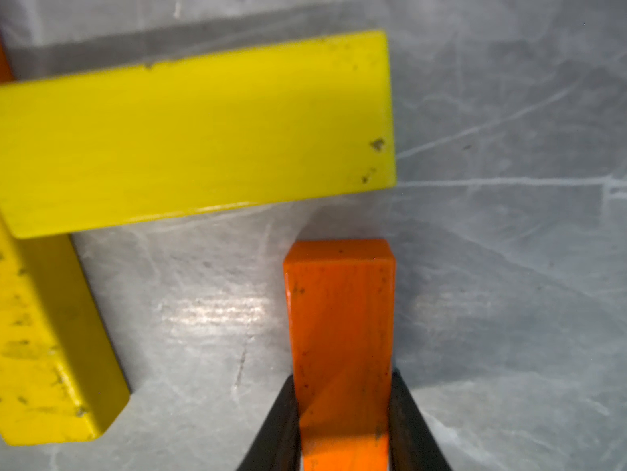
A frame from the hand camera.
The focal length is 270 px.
sideways and vertical correction to aim the gripper at the orange block at pixel 340,300?
0.2 centimeters left, 4.2 centimeters up
